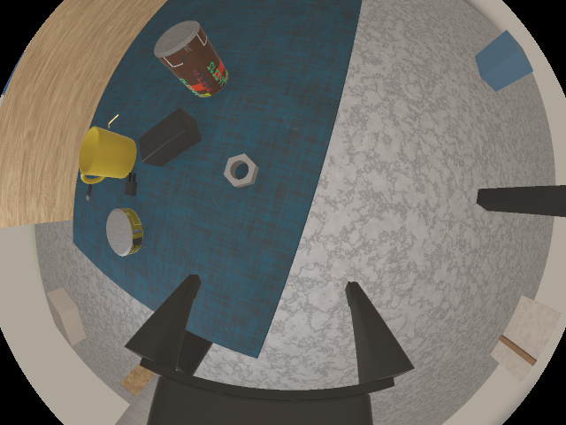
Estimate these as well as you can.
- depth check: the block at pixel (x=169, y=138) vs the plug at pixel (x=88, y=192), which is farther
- The plug
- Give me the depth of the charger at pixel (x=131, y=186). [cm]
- Around 25.4 centimetres
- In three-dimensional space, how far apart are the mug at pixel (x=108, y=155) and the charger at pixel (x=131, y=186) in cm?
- Around 7.1 centimetres
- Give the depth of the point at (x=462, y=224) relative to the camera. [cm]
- Around 87.6 centimetres
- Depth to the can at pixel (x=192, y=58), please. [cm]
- Around 15.7 centimetres
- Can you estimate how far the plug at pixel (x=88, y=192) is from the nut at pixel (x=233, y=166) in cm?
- Around 39.3 centimetres
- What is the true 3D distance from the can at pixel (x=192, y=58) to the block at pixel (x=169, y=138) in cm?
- Around 10.9 centimetres
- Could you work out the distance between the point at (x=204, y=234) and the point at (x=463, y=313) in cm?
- Around 191.3 centimetres
